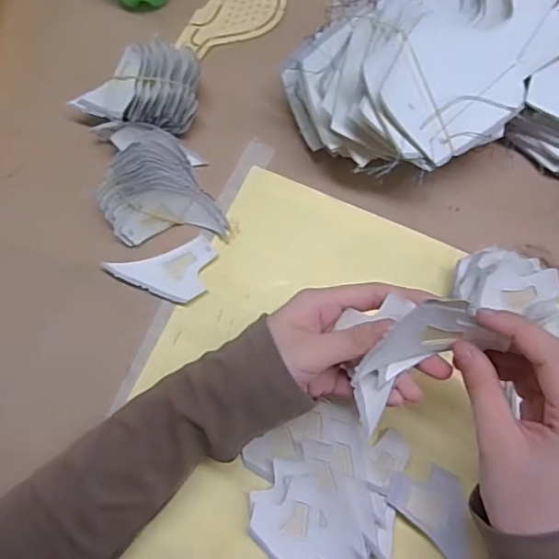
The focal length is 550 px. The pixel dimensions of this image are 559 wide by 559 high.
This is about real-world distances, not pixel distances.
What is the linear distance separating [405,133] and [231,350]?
18.9 cm

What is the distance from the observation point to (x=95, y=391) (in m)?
0.442

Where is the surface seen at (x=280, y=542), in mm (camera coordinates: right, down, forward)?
(1, 177, 366)

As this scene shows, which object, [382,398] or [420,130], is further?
[420,130]

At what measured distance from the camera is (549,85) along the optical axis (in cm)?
40.6

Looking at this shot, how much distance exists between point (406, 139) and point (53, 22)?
34.7 centimetres

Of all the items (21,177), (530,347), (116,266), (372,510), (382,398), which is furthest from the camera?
(21,177)

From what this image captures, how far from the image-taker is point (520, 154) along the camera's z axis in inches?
17.23

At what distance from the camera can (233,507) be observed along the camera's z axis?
1.225ft

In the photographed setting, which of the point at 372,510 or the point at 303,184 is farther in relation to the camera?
the point at 303,184

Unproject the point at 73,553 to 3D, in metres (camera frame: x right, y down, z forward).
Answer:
(-0.124, 0.164, 0.328)

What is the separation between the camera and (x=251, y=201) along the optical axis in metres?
0.444

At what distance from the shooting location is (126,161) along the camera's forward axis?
40.8cm

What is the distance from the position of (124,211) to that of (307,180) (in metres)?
0.149

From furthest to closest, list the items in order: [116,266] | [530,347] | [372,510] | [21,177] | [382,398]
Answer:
[21,177]
[116,266]
[372,510]
[382,398]
[530,347]

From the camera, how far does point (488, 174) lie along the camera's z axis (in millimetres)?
431

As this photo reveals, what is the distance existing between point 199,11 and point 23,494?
16.30 inches

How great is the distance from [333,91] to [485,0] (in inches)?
5.97

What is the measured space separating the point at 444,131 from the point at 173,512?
0.325 metres

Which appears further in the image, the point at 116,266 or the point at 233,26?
the point at 233,26

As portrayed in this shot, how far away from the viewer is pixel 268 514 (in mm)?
368

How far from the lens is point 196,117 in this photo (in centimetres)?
45.9

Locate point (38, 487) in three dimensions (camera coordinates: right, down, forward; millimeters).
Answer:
(-147, 127, 333)
